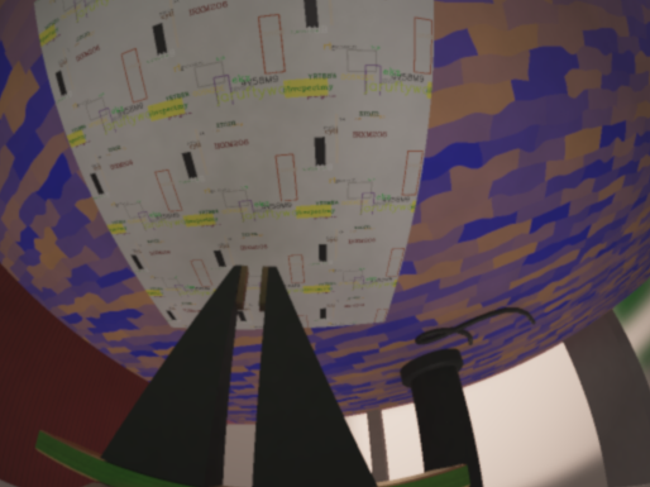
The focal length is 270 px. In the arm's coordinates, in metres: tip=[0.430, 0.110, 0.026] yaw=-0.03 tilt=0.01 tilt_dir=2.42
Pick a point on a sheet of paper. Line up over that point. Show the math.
Sheet of paper: at (251, 113)
Where the gripper would land: (270, 173)
Error right in the image: about -0.009 m
Error up in the image: about 0.034 m
Image right, in the arm's axes = (cos(yaw), sin(yaw)) = (cos(-0.03), sin(-0.03)) = (1.000, -0.030)
Image up, in the arm's axes = (-sin(yaw), cos(yaw)) = (0.030, 1.000)
Move = error right * image right + error up * image up = -0.009 * (1.000, -0.030) + 0.034 * (0.030, 1.000) = (-0.008, 0.034) m
New position = tip + move = (0.430, 0.110) + (-0.008, 0.034) = (0.422, 0.144) m
Distance to move = sqrt((-0.008)^2 + 0.034^2) = 0.035 m
Lined up already (within 0.02 m)? 0.035 >= 0.02, so no
